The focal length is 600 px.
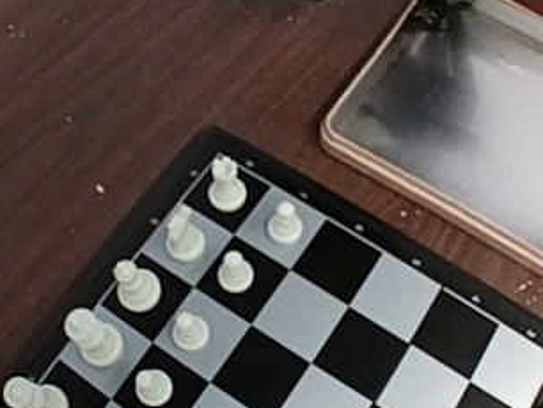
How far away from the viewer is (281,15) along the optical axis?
1.214 feet

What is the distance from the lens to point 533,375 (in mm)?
248

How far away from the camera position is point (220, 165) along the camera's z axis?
268 millimetres

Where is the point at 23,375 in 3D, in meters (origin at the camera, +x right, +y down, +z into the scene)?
(-0.114, 0.077, 0.250)

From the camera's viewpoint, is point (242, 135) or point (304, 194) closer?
point (304, 194)

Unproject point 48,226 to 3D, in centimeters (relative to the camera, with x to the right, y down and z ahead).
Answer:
(-11.8, 1.0, 30.1)

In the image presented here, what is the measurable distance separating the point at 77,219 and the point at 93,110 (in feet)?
0.23

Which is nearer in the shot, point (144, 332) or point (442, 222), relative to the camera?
point (144, 332)

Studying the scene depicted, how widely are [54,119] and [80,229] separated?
77 millimetres

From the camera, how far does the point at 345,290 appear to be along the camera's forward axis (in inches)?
10.52

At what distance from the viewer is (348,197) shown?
0.31 metres

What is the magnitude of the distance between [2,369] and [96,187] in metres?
0.11

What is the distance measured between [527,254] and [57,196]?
251 millimetres

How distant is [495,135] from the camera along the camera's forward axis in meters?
0.33

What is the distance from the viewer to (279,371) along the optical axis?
0.820ft

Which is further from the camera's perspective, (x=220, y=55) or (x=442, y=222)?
(x=220, y=55)

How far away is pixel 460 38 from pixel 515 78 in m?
0.04

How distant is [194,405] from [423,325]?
10.8cm

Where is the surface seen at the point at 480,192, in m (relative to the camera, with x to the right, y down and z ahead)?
(0.112, -0.008, 0.309)

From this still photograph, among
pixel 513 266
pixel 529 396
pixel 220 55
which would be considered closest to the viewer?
pixel 529 396

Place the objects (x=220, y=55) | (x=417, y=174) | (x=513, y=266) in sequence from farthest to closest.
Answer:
(x=220, y=55) > (x=417, y=174) > (x=513, y=266)

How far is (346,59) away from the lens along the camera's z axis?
1.155ft

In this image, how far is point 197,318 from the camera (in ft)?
0.83
